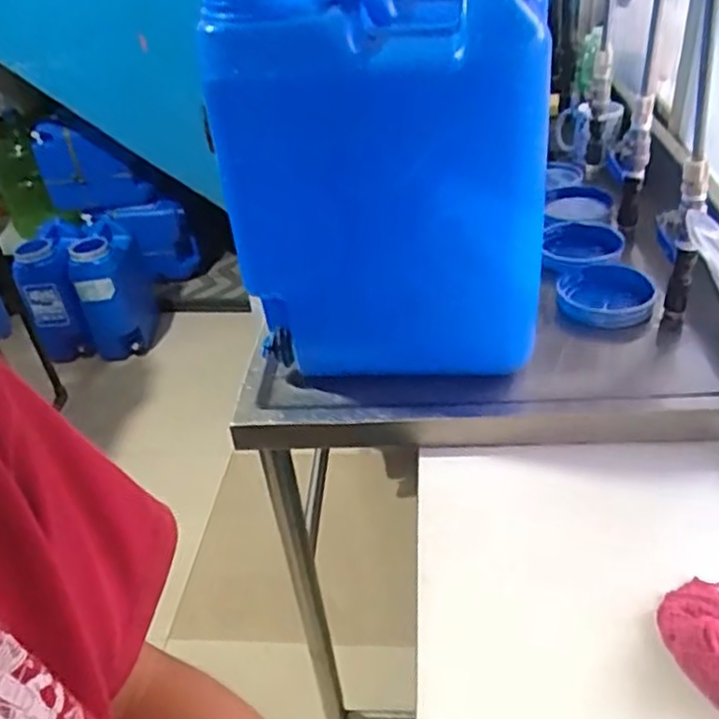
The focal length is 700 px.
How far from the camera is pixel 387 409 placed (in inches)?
31.49

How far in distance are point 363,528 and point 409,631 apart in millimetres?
301

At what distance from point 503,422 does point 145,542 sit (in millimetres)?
507

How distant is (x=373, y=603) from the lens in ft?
6.391

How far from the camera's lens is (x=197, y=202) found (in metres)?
2.703

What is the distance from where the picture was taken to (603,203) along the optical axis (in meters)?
1.128

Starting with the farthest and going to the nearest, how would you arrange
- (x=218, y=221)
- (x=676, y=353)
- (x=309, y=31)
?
(x=218, y=221)
(x=676, y=353)
(x=309, y=31)

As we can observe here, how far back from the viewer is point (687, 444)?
75.8 cm

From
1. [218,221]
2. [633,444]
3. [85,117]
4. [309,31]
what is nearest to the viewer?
[309,31]

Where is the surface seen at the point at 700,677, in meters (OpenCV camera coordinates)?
(0.262, 0.244, 0.531)

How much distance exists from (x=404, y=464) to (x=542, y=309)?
3.364ft

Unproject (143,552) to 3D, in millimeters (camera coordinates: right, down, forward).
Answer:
(-113, 101, 368)

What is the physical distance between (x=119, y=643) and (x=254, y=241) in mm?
511

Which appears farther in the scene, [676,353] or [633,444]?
[676,353]

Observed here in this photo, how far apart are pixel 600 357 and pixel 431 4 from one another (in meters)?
0.473

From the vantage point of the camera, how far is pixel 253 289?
80.9 centimetres

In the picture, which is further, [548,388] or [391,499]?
[391,499]

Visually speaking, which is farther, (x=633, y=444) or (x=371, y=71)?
(x=633, y=444)

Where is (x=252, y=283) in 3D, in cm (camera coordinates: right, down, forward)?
(-12.1, -8.6, 80.4)

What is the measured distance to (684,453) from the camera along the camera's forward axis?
75.6 cm

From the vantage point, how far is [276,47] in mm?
669

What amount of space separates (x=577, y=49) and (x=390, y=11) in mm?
796

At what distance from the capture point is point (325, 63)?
667 millimetres
